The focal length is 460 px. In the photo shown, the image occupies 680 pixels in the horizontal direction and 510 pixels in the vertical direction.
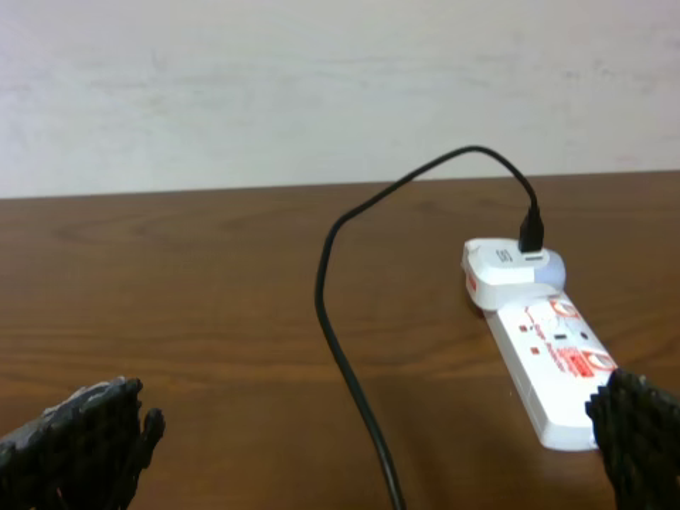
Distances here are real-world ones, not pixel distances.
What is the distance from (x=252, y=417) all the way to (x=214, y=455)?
33 millimetres

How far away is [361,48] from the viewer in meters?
0.54

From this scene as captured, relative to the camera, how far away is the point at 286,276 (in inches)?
17.48

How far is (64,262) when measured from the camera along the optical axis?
50.2 centimetres

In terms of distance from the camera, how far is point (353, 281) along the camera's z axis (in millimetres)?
427

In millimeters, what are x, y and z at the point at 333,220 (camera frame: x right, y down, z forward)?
(-7, -40, 536)

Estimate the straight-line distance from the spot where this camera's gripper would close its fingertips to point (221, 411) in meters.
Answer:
0.24

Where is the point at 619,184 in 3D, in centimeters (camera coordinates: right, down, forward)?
(36.0, -9.0, 57.3)

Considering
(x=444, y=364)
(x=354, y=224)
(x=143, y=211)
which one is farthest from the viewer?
(x=143, y=211)

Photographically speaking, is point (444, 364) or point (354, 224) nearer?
point (444, 364)

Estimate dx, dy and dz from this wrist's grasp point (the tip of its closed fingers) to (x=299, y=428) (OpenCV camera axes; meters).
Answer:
(-0.029, 0.075, 0.196)

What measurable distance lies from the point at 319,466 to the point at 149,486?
0.10 metres

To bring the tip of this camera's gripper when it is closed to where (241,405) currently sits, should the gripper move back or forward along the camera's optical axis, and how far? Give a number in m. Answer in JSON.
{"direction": "forward", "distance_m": 0.217}

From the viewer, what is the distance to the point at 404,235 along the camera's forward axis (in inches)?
19.43

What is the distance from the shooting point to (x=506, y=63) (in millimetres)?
542

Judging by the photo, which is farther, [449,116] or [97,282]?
[449,116]

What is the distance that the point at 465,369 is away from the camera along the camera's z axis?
0.32 m

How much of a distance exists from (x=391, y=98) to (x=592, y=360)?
1.293 feet

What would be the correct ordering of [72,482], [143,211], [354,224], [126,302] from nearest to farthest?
[72,482]
[126,302]
[354,224]
[143,211]

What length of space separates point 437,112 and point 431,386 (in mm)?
380

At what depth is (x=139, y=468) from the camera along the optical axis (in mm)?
96

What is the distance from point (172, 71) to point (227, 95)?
6.8cm

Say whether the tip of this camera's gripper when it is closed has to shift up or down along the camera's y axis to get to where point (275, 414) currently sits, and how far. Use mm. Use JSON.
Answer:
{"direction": "down", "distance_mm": 70}

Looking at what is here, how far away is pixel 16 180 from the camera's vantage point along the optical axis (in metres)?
0.62

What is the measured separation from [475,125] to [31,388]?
0.53 meters

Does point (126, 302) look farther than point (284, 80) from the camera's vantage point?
No

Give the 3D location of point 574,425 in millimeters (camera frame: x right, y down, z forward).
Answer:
(133, 97, 255)
